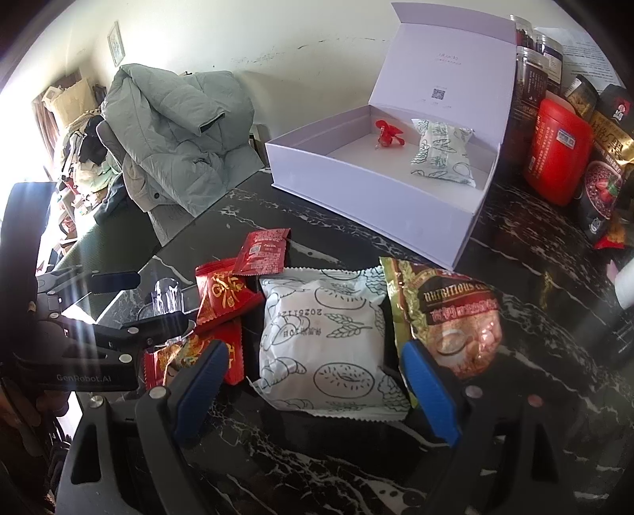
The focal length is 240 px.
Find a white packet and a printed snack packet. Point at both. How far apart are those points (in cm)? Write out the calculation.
White packet: at (322, 346), depth ≈ 11.5 cm
Printed snack packet: at (260, 256), depth ≈ 18.1 cm
Difference across the image ≈ 6.6 cm
Depth difference = 18.1 - 11.5 = 6.6 cm
Total distance = √(difference across the image² + depth difference²) = √(6.6² + 6.6²) = 9.3 cm
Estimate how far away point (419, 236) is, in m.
0.183
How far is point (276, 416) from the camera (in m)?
0.131
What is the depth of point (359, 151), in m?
0.321
